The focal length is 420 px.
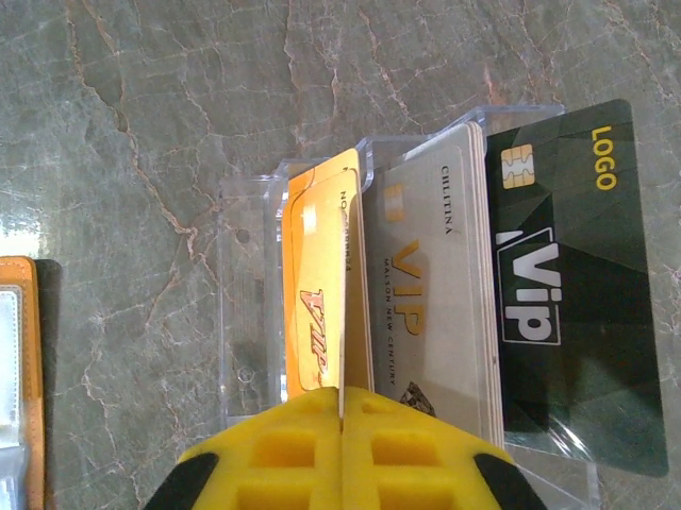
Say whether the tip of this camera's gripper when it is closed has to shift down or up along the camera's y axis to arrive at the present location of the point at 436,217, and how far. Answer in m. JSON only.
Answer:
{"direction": "up", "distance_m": 0.044}

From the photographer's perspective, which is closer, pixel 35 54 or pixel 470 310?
pixel 470 310

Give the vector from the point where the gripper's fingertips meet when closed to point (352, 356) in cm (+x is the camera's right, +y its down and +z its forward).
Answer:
(0.2, -0.5, 2.4)

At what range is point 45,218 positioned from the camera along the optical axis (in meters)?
0.18

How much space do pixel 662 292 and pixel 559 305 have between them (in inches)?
6.28

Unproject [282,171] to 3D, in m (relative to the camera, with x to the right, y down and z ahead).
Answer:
(-0.029, -0.037, 0.193)

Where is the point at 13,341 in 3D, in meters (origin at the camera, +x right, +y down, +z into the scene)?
(-0.132, 0.036, 0.164)

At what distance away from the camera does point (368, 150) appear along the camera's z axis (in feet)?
0.41

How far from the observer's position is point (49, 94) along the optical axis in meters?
0.18

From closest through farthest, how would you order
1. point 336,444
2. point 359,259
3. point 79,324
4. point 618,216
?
point 336,444 < point 618,216 < point 359,259 < point 79,324

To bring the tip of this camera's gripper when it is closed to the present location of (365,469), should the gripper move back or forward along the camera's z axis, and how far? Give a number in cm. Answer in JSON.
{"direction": "back", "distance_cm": 3.3}

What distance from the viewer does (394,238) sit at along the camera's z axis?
4.91 inches

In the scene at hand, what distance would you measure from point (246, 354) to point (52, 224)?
0.10 metres

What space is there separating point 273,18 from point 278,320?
0.14m

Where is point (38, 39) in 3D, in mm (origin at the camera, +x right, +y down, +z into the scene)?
(-137, -95, 184)

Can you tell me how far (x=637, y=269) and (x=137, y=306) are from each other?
180mm

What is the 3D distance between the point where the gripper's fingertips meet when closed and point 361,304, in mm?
31

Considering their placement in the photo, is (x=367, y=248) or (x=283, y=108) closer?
(x=367, y=248)

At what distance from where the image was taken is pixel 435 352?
11.1cm

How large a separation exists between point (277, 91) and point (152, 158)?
0.07 meters

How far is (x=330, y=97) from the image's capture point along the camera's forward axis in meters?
0.20

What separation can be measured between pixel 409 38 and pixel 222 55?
0.09 meters

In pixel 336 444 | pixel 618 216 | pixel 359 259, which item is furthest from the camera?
pixel 359 259

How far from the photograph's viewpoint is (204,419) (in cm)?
18.0

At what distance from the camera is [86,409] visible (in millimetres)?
174

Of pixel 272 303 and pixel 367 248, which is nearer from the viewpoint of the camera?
pixel 367 248

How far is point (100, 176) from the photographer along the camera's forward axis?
0.18 m
